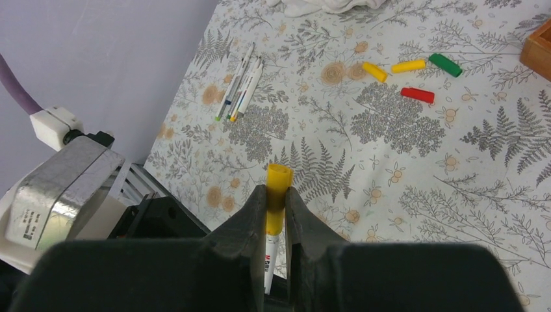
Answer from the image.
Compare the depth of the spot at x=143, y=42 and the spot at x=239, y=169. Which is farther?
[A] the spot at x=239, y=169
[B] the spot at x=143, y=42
B
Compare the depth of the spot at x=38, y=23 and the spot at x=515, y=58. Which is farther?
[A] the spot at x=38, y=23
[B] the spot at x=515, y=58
A
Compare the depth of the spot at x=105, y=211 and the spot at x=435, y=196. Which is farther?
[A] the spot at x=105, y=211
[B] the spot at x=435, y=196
B
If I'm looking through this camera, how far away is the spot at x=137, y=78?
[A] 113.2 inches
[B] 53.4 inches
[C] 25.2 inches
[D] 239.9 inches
C
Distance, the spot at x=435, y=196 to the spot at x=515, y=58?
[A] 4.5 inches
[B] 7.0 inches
B
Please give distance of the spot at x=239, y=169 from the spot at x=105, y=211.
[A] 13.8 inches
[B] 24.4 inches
A
